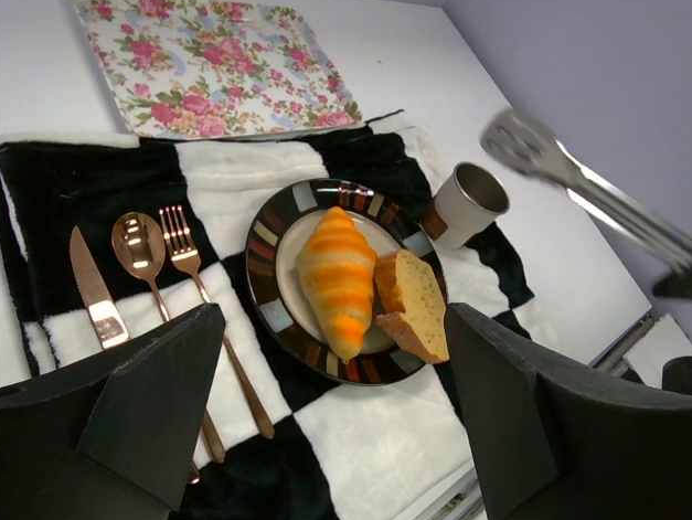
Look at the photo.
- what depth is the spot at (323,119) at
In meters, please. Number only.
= 0.550
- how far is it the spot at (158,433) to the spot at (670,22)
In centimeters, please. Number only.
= 83.0
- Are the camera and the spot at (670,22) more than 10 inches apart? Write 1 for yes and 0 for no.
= 1
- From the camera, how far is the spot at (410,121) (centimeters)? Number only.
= 62.0
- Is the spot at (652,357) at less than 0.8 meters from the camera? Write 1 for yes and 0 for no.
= 1
